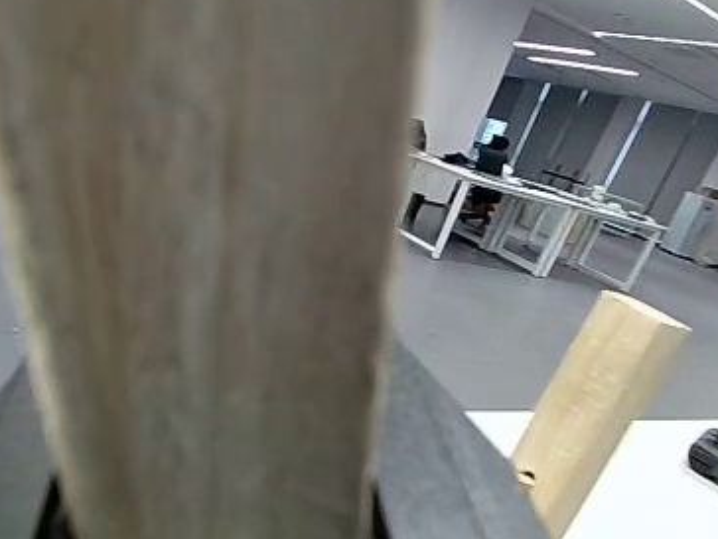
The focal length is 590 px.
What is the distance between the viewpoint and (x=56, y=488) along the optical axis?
0.190 feet

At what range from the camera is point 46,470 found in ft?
0.19

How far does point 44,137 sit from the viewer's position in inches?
1.81

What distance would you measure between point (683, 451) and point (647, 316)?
1.908 feet

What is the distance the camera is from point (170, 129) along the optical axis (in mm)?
49

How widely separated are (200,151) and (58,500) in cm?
3.9

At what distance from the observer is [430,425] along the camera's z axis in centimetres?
7.3

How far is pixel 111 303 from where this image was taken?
5.2cm

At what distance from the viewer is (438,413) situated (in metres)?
0.07

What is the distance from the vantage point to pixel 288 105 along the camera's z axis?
51 millimetres

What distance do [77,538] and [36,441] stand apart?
0.039 ft

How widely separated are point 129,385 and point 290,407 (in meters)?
0.02

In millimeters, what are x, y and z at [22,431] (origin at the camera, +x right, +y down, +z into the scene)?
(-38, 18, 62)

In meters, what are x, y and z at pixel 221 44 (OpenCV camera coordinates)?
(-0.011, -0.019, 0.048)

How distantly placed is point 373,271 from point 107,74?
29 mm

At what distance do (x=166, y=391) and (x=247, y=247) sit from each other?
0.64 inches

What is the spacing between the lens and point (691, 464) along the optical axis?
708 millimetres

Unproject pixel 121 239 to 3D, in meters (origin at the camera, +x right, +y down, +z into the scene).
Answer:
(-0.021, -0.003, 0.051)
